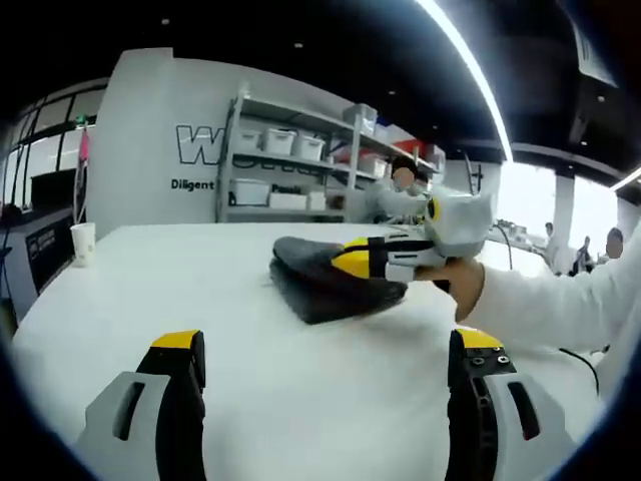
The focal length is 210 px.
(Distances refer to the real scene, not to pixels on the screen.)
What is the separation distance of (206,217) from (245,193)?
0.624 m

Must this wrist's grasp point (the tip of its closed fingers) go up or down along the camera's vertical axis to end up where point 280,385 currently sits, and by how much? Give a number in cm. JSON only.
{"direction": "down", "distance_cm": 7.4}

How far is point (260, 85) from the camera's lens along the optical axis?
2163 millimetres

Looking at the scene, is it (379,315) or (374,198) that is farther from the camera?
(374,198)

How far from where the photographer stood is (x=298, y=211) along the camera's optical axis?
2.415 metres

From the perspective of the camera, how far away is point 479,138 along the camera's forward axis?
370.2cm

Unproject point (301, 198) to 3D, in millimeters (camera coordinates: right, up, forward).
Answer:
(-282, 512, 2574)

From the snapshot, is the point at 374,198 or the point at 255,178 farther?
the point at 255,178

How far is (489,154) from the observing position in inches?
156.24

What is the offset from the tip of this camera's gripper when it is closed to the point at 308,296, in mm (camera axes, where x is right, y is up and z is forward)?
(-17, -17, 130)

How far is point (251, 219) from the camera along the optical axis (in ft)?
8.303

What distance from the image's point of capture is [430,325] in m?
0.261

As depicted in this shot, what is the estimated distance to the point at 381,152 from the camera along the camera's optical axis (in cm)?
346.0

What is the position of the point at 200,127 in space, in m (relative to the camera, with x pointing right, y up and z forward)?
(-1.438, 1.307, 1.901)

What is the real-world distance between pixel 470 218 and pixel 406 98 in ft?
12.537

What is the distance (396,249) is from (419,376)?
0.481ft

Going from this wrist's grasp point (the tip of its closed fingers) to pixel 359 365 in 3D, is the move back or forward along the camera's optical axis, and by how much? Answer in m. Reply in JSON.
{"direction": "forward", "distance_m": 0.061}

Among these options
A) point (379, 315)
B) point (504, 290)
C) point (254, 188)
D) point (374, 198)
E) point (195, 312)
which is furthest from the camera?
point (254, 188)

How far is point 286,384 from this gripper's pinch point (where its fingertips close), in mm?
85

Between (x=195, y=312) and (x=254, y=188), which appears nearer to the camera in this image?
(x=195, y=312)

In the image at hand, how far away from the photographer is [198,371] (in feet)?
0.236

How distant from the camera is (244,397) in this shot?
128 mm

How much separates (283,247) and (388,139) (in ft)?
14.311

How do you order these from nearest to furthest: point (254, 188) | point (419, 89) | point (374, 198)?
point (374, 198) < point (254, 188) < point (419, 89)

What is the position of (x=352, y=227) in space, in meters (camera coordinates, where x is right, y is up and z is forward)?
(0.147, 0.069, 1.147)

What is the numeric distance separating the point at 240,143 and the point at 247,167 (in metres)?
0.547

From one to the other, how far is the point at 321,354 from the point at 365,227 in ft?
3.449
